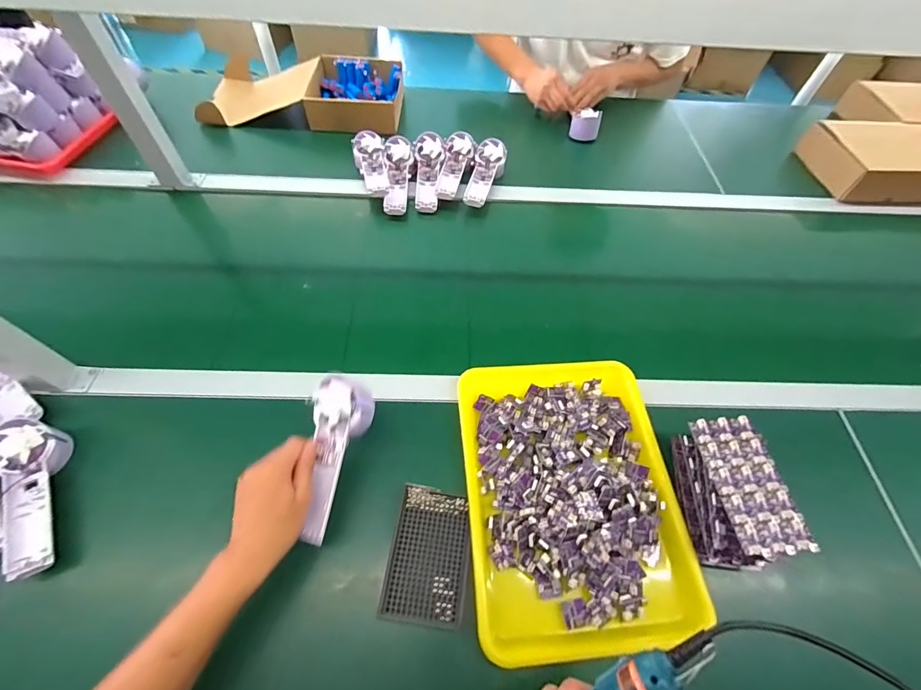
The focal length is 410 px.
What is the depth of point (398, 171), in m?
0.78
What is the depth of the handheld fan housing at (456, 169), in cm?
82.2
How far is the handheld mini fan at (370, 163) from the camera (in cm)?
80.3
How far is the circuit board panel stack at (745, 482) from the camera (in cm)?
47.5
